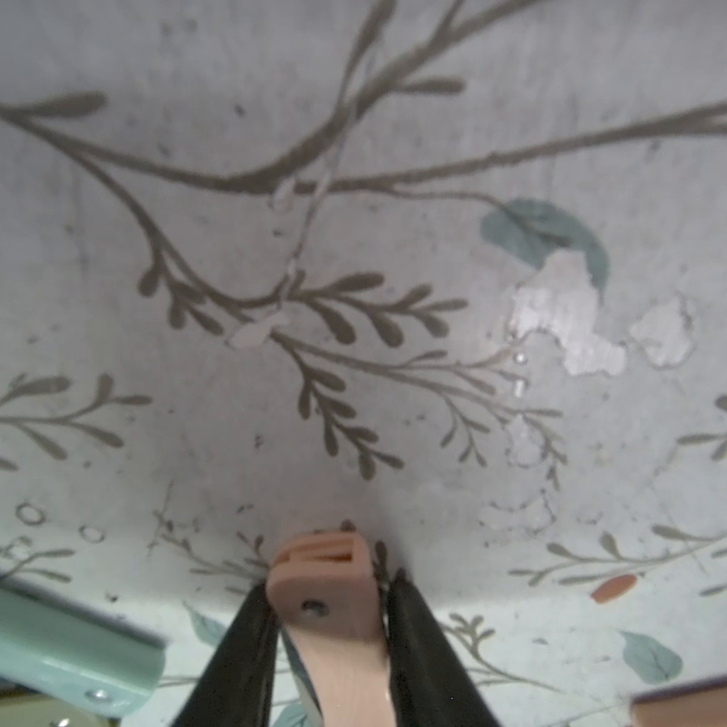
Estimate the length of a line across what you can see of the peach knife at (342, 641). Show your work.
Real span ~ 1.9 cm
Edge pixels: (293, 649), (384, 635)
Span in the image = sqrt((384 - 293)**2 + (649 - 635)**2) = 92 px
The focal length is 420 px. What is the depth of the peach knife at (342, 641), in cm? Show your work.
Distance = focal length * real span / span in the image = 420 * 1.9 / 92 = 8.7 cm
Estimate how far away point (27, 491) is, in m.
0.08
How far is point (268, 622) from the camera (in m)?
0.08
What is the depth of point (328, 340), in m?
0.06
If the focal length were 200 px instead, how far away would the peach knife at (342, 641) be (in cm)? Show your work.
Distance = focal length * real span / span in the image = 200 * 1.9 / 92 = 4.1 cm
